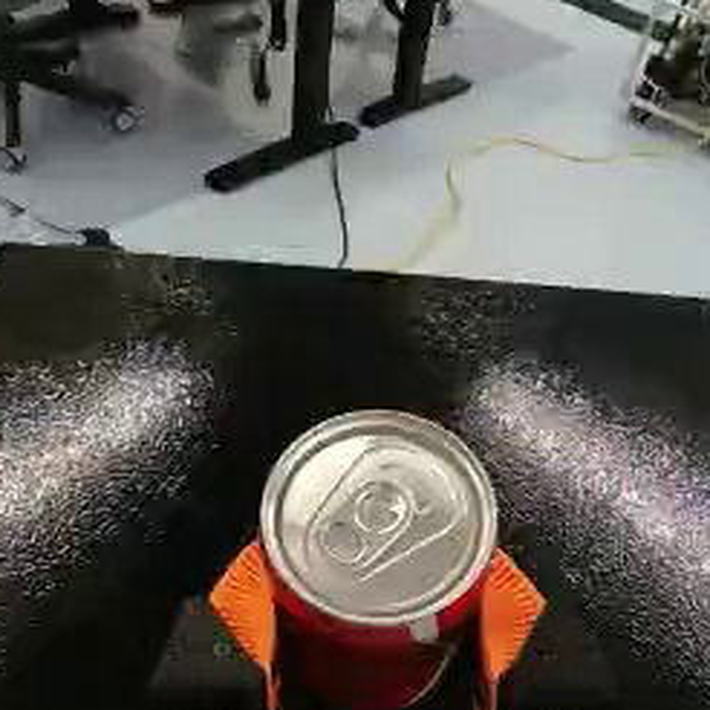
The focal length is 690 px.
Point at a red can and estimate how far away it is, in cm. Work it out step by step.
Location: (382, 515)
Endpoints: (269, 561), (486, 561)
Apparent size = 486 - 269 = 217 px
Real size ≈ 5.2 cm
Depth = focal length · real size / apparent size = 690 · 5.2 / 217 = 16.5 cm
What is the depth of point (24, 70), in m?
1.943
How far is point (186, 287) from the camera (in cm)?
41.7
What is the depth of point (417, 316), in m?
0.427
